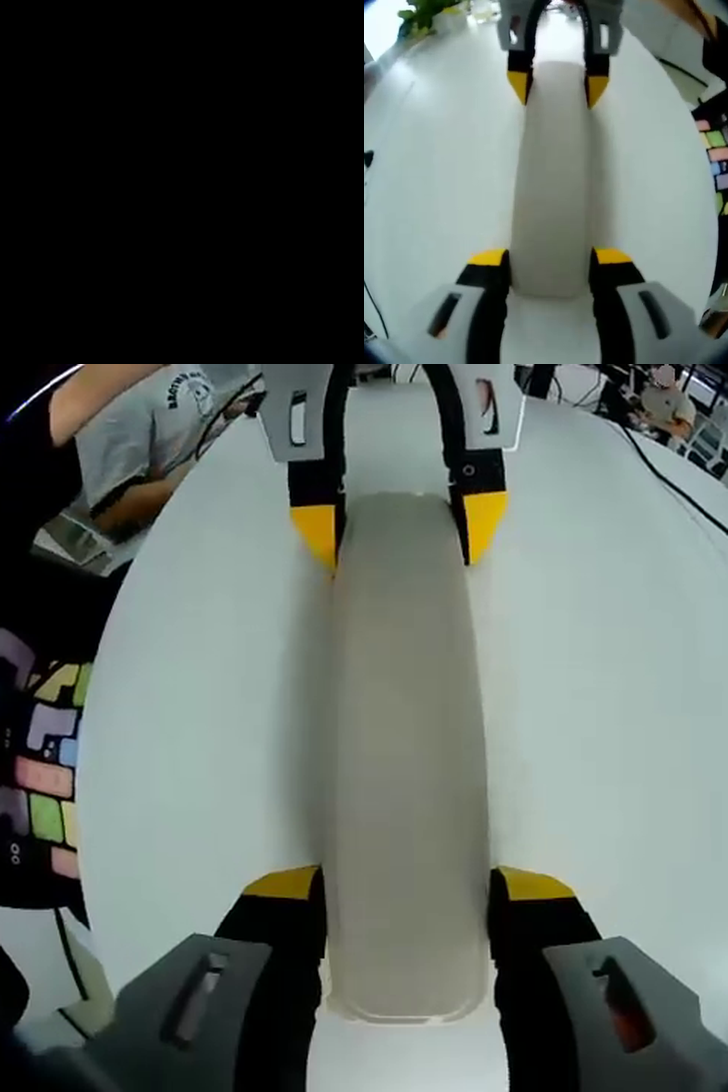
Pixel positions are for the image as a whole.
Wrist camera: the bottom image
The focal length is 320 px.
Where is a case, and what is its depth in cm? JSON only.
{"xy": [403, 744], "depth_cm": 10.0}
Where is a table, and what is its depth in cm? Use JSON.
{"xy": [627, 711], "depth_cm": 13.7}
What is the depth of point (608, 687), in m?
0.140
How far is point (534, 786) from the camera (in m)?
0.129
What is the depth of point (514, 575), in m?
0.156
